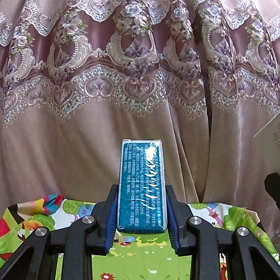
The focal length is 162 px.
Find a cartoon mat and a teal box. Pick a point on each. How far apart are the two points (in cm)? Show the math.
Cartoon mat: at (143, 266), depth ~ 36.7 cm
Teal box: at (142, 185), depth ~ 10.3 cm
Offset in the image plane ~ 31.5 cm
Depth offset = 36.7 - 10.3 = 26.4 cm
Distance = sqrt(offset in the image plane**2 + depth offset**2) = sqrt(31.5**2 + 26.4**2) = 41.1 cm
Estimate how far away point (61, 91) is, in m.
0.529
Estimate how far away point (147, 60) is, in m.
0.515
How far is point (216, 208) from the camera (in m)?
0.630
